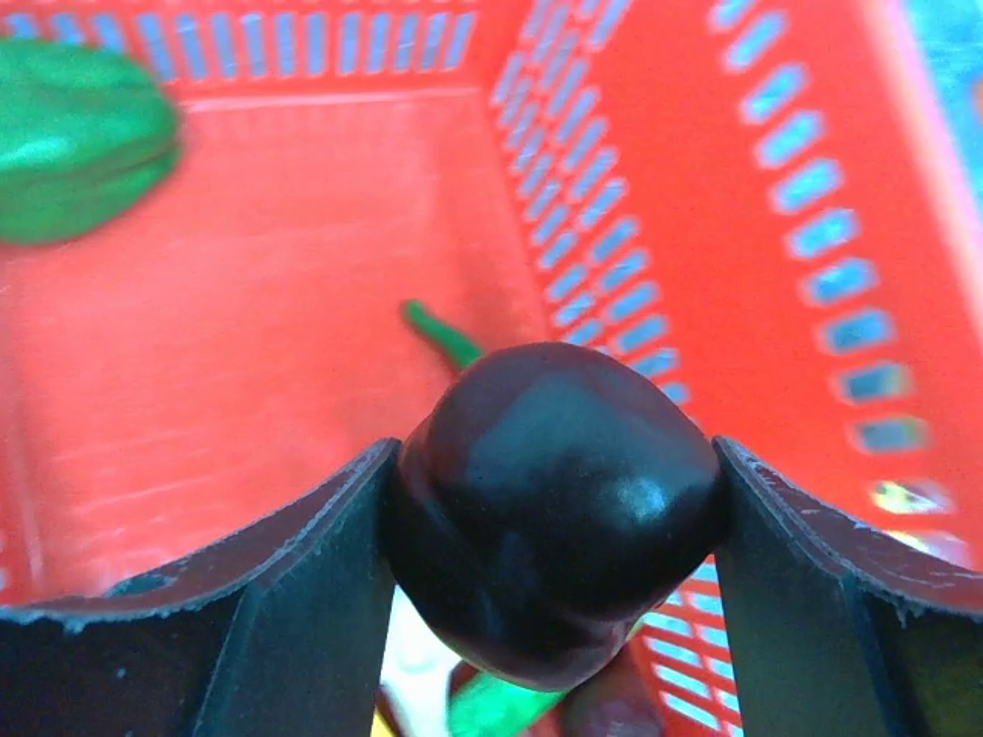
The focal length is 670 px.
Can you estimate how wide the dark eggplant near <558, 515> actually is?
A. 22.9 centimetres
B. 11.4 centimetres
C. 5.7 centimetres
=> C.
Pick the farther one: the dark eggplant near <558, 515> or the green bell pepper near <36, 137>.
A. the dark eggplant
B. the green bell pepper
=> B.
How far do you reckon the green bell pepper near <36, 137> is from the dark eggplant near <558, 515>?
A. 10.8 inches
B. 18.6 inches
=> A.
